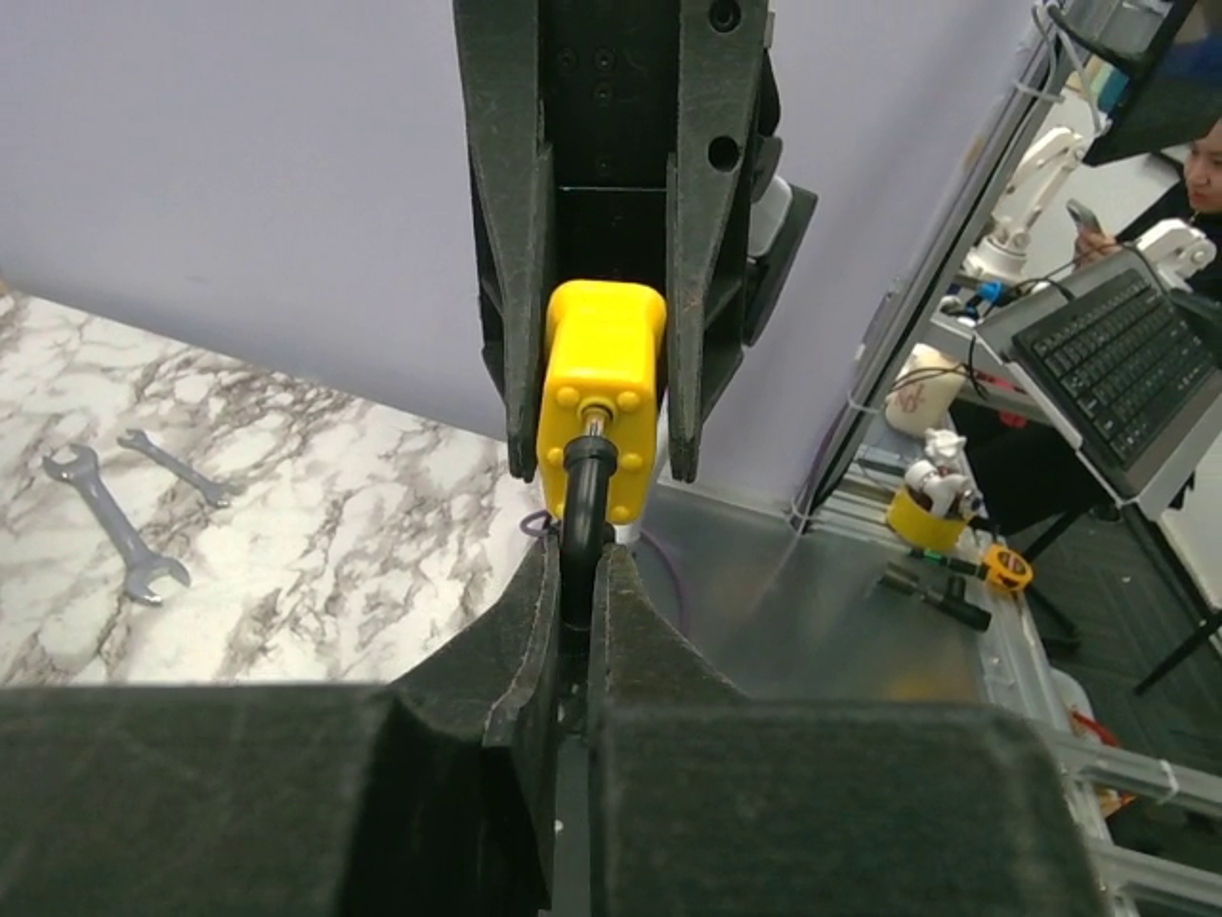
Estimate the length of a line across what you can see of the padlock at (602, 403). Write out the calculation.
True size ≈ 2.4 cm
Endpoints: (542, 398), (658, 408)
Apparent size = sqrt((658 - 542)^2 + (408 - 398)^2) = 116 px
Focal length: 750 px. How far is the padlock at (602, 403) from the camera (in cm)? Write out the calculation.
Distance from the camera = focal length * true size / apparent size = 750 * 2.4 / 116 = 15.5 cm
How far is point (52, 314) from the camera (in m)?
0.883
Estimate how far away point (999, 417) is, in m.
1.335
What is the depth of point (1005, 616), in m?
0.886
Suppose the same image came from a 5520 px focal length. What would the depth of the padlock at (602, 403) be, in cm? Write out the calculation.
Distance from the camera = focal length * true size / apparent size = 5520 * 2.4 / 116 = 114.2 cm
